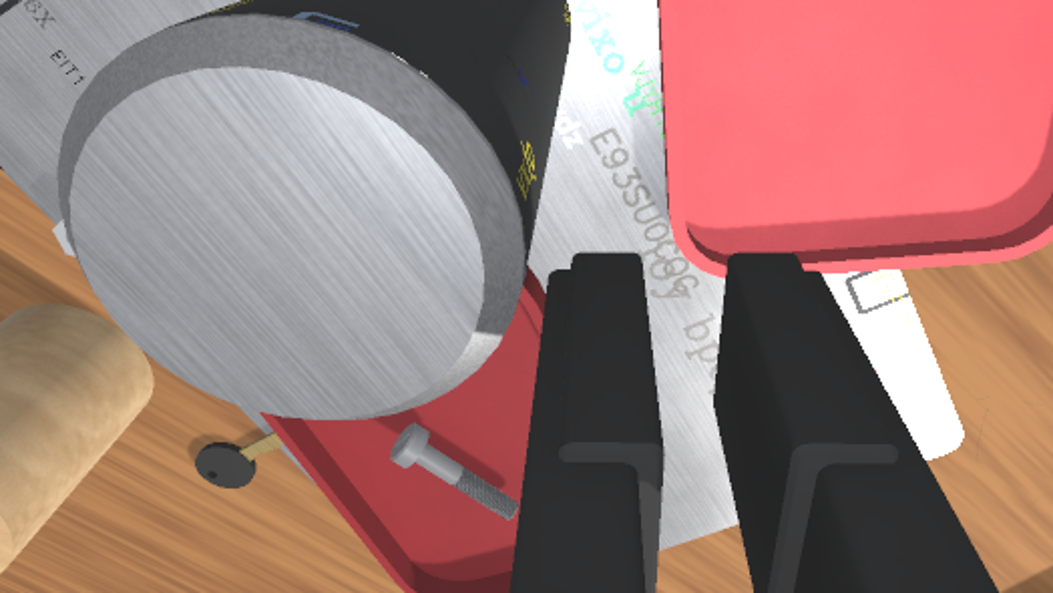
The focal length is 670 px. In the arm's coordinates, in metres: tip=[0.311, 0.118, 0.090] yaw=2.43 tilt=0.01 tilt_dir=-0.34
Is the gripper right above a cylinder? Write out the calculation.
Cylinder: pixel (33, 427)
Where the gripper would land: (635, 60)
Offset right in the picture ≈ -0.183 m
Offset up in the picture ≈ -0.102 m
Picture right, in the arm's axes = (cos(yaw), sin(yaw)) = (cos(2.43), sin(2.43)) = (-0.757, 0.653)
Picture up, in the arm's axes = (-sin(yaw), cos(yaw)) = (-0.653, -0.757)
Move = offset right * picture right + offset up * picture up = -0.183 * (-0.757, 0.653) + (-0.102) * (-0.653, -0.757) = (0.205, -0.042) m
New position = tip + move = (0.311, 0.118) + (0.205, -0.042) = (0.516, 0.076) m
Length of the move = sqrt(0.205^2 + (-0.042)^2) = 0.209 m
Lined up (within 0.02 m)? 0.209 >= 0.02, so no
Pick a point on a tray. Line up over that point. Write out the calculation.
Tray: pixel (901, 13)
Where the gripper would land: (635, 60)
Offset right in the picture ≈ 0.074 m
Offset up in the picture ≈ 0.015 m
Picture right, in the arm's axes = (cos(yaw), sin(yaw)) = (cos(2.43), sin(2.43)) = (-0.757, 0.653)
Picture up, in the arm's axes = (-sin(yaw), cos(yaw)) = (-0.653, -0.757)
Move = offset right * picture right + offset up * picture up = 0.074 * (-0.757, 0.653) + 0.015 * (-0.653, -0.757) = (-0.066, 0.037) m
New position = tip + move = (0.311, 0.118) + (-0.066, 0.037) = (0.245, 0.155) m
Length of the move = sqrt((-0.066)^2 + 0.037^2) = 0.076 m
Already lined up (within 0.02 m)? 0.076 >= 0.02, so no
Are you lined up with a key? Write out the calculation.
Key: pixel (234, 461)
Where the gripper would land: (635, 60)
Offset right in the picture ≈ -0.156 m
Offset up in the picture ≈ -0.162 m
Picture right, in the arm's axes = (cos(yaw), sin(yaw)) = (cos(2.43), sin(2.43)) = (-0.757, 0.653)
Picture up, in the arm's axes = (-sin(yaw), cos(yaw)) = (-0.653, -0.757)
Move = offset right * picture right + offset up * picture up = -0.156 * (-0.757, 0.653) + (-0.162) * (-0.653, -0.757) = (0.224, 0.021) m
New position = tip + move = (0.311, 0.118) + (0.224, 0.021) = (0.535, 0.139) m
Length of the move = sqrt(0.224^2 + 0.021^2) = 0.225 m
Lined up (within 0.02 m)? 0.225 >= 0.02, so no
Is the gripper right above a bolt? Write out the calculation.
Bolt: pixel (449, 469)
Where the gripper would land: (635, 60)
Offset right in the picture ≈ -0.067 m
Offset up in the picture ≈ -0.154 m
Picture right, in the arm's axes = (cos(yaw), sin(yaw)) = (cos(2.43), sin(2.43)) = (-0.757, 0.653)
Picture up, in the arm's axes = (-sin(yaw), cos(yaw)) = (-0.653, -0.757)
Move = offset right * picture right + offset up * picture up = -0.067 * (-0.757, 0.653) + (-0.154) * (-0.653, -0.757) = (0.151, 0.073) m
New position = tip + move = (0.311, 0.118) + (0.151, 0.073) = (0.462, 0.191) m
Length of the move = sqrt(0.151^2 + 0.073^2) = 0.168 m
Lined up (within 0.02 m)? 0.168 >= 0.02, so no
